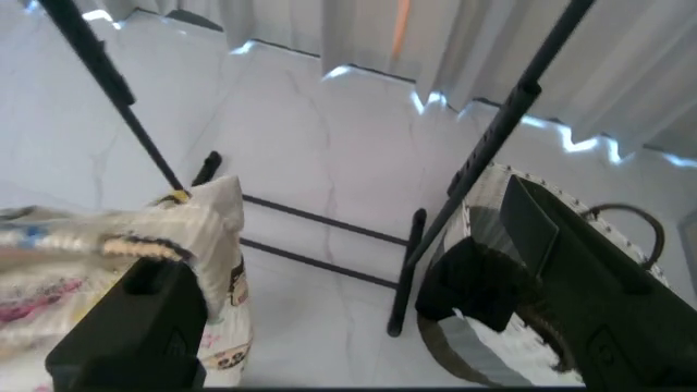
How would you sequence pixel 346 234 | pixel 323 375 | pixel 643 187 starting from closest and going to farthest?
1. pixel 323 375
2. pixel 346 234
3. pixel 643 187

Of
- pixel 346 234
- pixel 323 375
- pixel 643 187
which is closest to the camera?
pixel 323 375

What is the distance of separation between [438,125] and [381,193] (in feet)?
1.255

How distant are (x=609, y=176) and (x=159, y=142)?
1.644m

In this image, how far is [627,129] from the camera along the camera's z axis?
4.265 ft

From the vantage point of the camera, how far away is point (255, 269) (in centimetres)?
104.6

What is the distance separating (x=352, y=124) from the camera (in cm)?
133.1

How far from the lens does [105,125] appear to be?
4.097ft

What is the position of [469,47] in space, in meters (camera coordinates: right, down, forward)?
(0.421, -0.511, 1.206)

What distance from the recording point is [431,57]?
4.123 feet

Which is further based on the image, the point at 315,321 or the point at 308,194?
the point at 308,194

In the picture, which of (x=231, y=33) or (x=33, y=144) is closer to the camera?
(x=33, y=144)

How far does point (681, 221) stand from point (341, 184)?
1212 mm

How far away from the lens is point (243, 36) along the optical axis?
1.436 metres

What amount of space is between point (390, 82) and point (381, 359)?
1.034 meters

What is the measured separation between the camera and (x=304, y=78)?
55.82 inches

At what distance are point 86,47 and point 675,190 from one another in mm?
1832

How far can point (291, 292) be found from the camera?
1.023 meters

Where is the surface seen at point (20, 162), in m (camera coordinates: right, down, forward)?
(-1.084, -0.111, 1.153)

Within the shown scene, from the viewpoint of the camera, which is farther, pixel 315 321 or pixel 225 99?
pixel 225 99

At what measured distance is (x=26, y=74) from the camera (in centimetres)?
132.6

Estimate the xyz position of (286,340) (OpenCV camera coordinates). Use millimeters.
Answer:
(-164, 393, 962)

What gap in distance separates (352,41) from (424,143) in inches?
19.18
